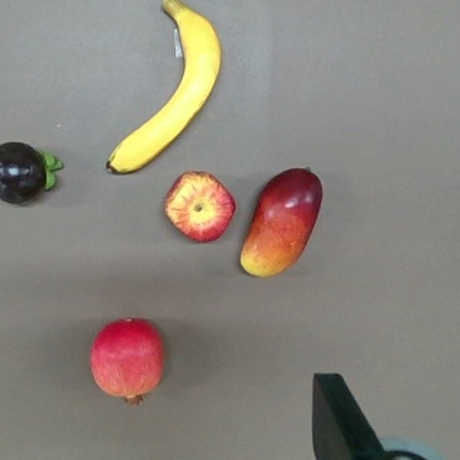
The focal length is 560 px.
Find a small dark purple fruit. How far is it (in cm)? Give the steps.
Position in the image: (18, 171)
Opposite edges: (10, 202), (30, 147)
Apparent span = √((30 − 10)² + (202 − 147)²) = 59 px
Real span ≈ 5.9 cm
Distance = focal length × real span ÷ apparent span = 560 × 5.9 ÷ 59 = 56.0 cm
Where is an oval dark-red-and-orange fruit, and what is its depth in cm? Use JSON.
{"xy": [282, 221], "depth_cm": 56.5}
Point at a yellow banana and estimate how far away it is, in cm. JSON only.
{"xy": [193, 93], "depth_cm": 57.0}
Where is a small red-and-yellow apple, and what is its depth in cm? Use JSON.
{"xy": [199, 205], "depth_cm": 55.3}
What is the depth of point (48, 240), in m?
0.611
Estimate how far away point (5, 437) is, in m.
0.625
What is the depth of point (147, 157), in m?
0.579
